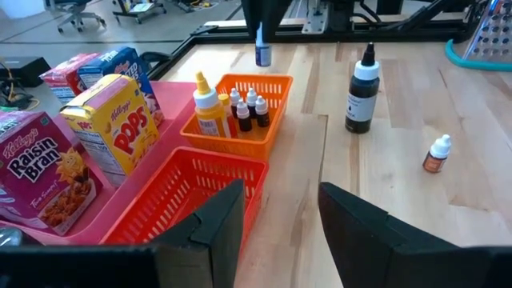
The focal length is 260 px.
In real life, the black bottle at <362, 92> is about 11.9 centimeters long.
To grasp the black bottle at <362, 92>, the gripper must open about 3.3 centimeters.
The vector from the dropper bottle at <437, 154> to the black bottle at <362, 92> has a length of 10.9 centimeters.
